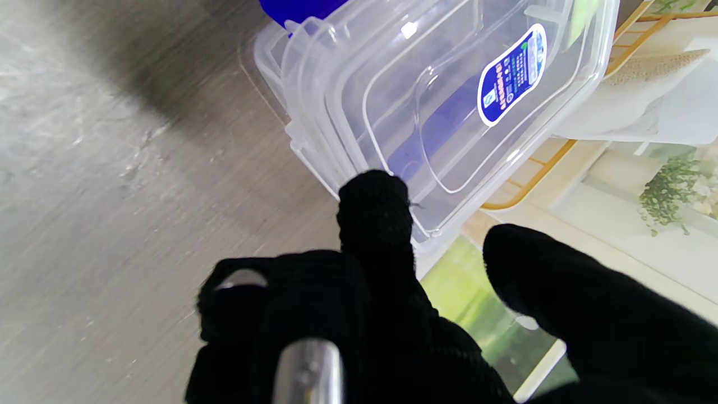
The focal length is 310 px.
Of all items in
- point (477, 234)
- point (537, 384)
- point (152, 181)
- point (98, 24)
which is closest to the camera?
point (98, 24)

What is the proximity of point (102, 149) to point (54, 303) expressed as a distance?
3.60 inches

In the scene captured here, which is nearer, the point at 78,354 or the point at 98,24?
the point at 98,24

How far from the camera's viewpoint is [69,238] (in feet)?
0.48

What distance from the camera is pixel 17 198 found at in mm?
124

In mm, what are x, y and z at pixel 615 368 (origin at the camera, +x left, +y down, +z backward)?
(-48, 33, -58)

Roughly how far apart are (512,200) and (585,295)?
1.345ft

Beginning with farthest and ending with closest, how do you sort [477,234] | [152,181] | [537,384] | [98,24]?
[477,234]
[537,384]
[152,181]
[98,24]

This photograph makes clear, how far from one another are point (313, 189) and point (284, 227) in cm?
3.9

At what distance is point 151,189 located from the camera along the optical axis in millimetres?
159

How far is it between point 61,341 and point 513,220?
17.93 inches

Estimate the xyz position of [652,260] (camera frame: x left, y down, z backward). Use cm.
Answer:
(-31.6, 6.7, -33.4)

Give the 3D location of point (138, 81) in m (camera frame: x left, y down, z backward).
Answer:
(0.098, -0.051, -0.131)

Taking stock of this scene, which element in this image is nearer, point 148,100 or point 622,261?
point 148,100

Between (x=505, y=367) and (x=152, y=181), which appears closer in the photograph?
(x=152, y=181)

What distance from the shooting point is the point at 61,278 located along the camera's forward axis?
0.500ft

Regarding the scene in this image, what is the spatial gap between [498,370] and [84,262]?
40.1cm

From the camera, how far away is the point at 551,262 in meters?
0.07

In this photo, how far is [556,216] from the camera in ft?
1.31

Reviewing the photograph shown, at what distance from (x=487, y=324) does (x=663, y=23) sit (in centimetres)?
59.6

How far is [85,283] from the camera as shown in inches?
6.39

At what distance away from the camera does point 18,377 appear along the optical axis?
0.537 ft

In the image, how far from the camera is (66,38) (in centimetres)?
10.9
